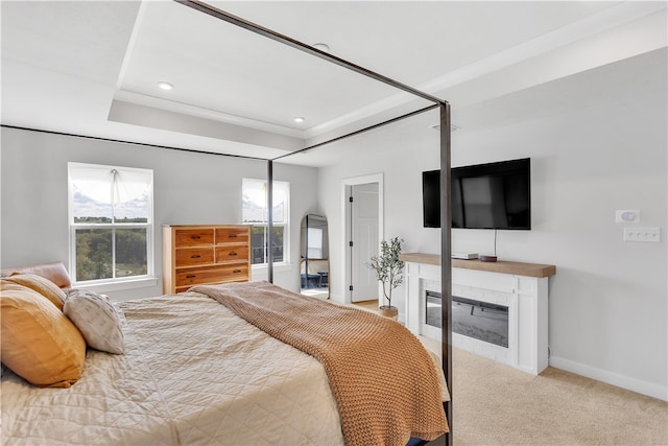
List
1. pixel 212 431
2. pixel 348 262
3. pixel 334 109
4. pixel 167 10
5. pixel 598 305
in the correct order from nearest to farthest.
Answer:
pixel 212 431 → pixel 167 10 → pixel 598 305 → pixel 334 109 → pixel 348 262

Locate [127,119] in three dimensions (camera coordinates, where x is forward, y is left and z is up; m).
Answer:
(3.26, 2.04, 1.02)

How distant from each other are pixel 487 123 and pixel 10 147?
487 centimetres

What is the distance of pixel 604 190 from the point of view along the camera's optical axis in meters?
2.78

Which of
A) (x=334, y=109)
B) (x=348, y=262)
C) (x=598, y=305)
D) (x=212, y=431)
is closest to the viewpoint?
(x=212, y=431)

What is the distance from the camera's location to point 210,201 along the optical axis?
4777 millimetres

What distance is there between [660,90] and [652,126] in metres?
0.26

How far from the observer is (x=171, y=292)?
4.06 metres

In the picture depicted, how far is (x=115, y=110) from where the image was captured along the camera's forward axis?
318 cm

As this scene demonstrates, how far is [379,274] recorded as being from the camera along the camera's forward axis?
15.0 feet

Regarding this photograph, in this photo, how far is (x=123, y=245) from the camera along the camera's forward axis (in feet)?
13.6

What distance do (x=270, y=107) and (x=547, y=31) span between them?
2.55m

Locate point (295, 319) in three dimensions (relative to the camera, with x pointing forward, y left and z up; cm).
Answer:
(188, 22, -55)

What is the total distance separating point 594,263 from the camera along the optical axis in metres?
2.85

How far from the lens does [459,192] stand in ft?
12.2

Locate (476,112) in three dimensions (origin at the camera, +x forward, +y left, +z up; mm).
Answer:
(2982, -1289, 1001)

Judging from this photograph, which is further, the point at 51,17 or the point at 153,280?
the point at 153,280

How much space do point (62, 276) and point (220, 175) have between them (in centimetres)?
225

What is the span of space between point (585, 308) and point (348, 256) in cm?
325

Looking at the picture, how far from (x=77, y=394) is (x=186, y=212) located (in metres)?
3.73

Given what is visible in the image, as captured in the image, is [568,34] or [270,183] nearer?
[568,34]

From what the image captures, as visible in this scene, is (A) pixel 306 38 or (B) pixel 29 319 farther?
(A) pixel 306 38

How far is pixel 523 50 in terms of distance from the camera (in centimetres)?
240
